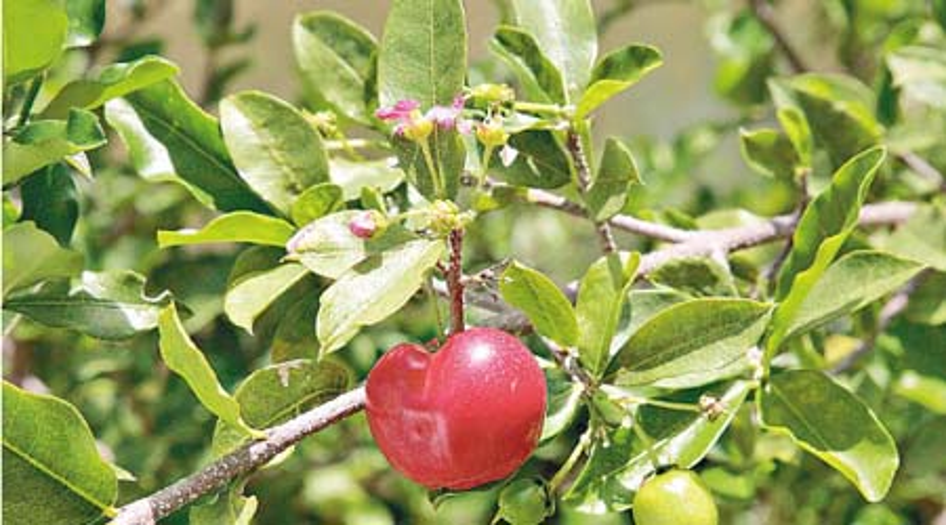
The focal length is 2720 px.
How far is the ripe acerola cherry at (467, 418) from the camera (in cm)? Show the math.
Edge pixels: (365, 405), (547, 405)
Physical size ≈ 2.3 cm
Size in pixels = 547 - 365 = 182 px
Distance = focal length · physical size / size in pixels = 2720 · 2.3 / 182 = 34.4 cm
